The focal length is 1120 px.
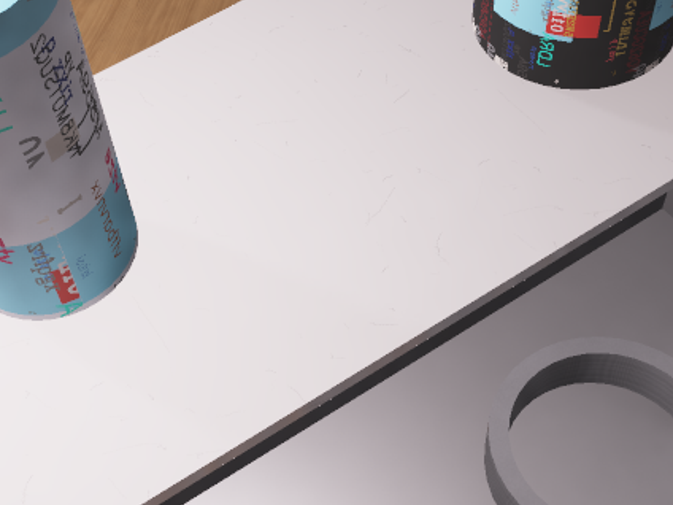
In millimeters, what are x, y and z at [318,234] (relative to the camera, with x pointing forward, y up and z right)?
(385, 6, -6)

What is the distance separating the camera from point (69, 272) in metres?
0.345

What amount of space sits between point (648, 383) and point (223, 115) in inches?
8.06

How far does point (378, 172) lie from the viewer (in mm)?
400

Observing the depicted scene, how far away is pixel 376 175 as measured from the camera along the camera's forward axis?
399 mm

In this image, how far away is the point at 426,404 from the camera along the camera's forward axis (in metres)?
0.477

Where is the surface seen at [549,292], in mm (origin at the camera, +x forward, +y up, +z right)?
(508, -18, 94)

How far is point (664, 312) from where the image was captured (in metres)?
0.500

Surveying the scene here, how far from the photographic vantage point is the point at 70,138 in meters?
0.311

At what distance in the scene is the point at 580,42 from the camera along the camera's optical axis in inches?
15.48

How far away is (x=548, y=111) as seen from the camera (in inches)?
16.29

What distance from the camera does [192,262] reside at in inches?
14.95

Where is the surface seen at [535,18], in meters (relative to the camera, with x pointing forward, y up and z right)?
(0.391, 0.080, 0.068)
